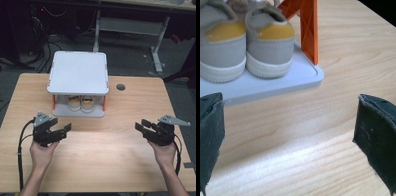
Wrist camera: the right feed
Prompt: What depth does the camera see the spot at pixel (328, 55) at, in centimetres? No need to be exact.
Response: 38 cm

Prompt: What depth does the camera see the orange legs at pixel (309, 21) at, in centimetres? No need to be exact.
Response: 31 cm

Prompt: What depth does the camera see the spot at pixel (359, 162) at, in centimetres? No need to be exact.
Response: 25 cm

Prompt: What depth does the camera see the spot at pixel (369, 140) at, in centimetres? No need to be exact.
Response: 9 cm

